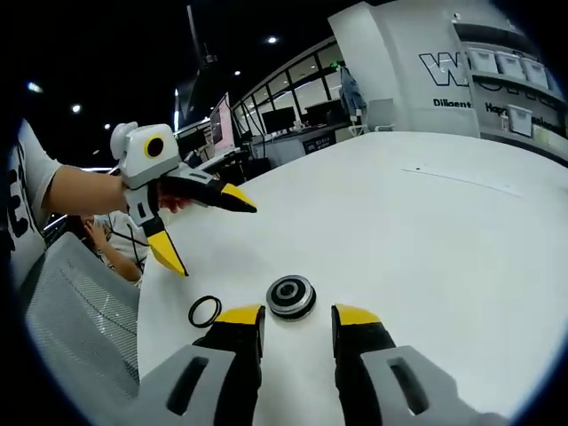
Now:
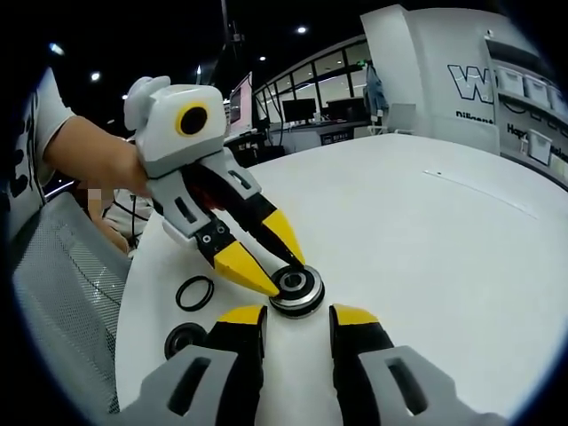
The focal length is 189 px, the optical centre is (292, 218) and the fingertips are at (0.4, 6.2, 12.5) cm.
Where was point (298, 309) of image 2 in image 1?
[293, 313]
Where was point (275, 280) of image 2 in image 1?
[272, 291]
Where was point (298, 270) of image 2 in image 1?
[291, 280]
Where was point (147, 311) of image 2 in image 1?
[162, 332]
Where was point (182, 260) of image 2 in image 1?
[189, 283]
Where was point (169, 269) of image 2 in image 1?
[178, 292]
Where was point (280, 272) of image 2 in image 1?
[276, 284]
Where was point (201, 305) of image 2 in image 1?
[211, 321]
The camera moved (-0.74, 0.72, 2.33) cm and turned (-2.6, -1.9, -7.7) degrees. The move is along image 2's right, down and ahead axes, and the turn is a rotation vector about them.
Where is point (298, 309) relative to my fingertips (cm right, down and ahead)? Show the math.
Match in image 1: (293, 313)
Lens distortion: too large to triangulate
Estimated depth ≈ 11.8 cm
Right of the camera ≈ 0.4 cm
Down from the camera ≈ 6.2 cm
From the fingertips = (right, down, depth) - fingertips = (0.4, 6.2, 11.8) - (0.4, 6.2, 12.5) = (0.0, 0.0, -0.7) cm
Between the fingers? yes
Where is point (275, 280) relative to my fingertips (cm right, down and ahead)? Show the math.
Match in image 1: (272, 291)
Lens distortion: small
With the camera's turn undone = (272, 291) rotated by (2.6, 1.9, 7.7) degrees = (270, 278)
Disparity in x = 270 - 275 = -5 px, too small to triangulate
Estimated depth ≈ 13.7 cm
Right of the camera ≈ -1.3 cm
Down from the camera ≈ 4.7 cm
From the fingertips = (right, down, depth) - fingertips = (-1.3, 4.7, 13.7) - (0.4, 6.2, 12.5) = (-1.7, -1.5, 1.2) cm
Between the fingers? maybe
